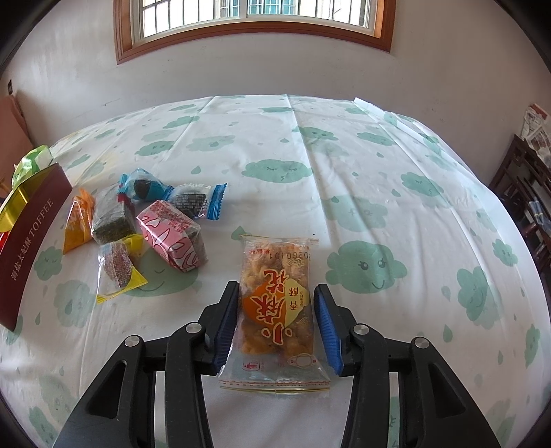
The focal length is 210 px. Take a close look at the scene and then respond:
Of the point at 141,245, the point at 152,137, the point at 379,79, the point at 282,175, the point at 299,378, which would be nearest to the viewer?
the point at 299,378

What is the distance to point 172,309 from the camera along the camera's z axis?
0.117 metres

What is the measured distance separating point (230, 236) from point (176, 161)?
14.4 centimetres

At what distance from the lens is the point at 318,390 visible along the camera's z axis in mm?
89

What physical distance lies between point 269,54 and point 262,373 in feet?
3.878

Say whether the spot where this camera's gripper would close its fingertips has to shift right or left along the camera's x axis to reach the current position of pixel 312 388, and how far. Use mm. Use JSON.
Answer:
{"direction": "right", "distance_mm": 17}

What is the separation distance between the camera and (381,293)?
12.9 centimetres

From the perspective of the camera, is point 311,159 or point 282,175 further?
point 311,159

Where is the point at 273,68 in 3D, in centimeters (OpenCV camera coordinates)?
(-1.7, -83.4, 83.7)

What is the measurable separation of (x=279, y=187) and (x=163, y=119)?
12.93 inches

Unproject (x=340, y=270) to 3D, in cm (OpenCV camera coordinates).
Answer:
(4.4, 2.5, 14.1)

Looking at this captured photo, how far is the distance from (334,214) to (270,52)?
106.8 cm

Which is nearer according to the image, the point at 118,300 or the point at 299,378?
the point at 299,378

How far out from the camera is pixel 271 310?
0.338 feet

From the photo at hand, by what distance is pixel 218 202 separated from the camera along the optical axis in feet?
0.528

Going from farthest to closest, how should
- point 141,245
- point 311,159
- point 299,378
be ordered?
point 311,159, point 141,245, point 299,378

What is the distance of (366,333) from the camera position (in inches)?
2.81

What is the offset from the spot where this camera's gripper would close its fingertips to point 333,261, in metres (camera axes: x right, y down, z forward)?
(0.039, -0.017, 0.017)

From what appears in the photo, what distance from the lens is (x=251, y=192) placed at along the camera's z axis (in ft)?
0.623

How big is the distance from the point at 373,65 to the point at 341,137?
985 millimetres

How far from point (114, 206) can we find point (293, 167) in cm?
18.0

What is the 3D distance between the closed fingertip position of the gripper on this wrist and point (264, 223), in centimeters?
5.9

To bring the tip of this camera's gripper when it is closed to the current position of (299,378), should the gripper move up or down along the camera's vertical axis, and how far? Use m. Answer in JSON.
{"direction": "down", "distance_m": 0.036}

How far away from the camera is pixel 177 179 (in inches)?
8.01

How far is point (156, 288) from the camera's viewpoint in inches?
4.94

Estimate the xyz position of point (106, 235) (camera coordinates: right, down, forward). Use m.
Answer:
(-0.136, 0.001, 0.130)

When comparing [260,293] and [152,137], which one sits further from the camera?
[152,137]
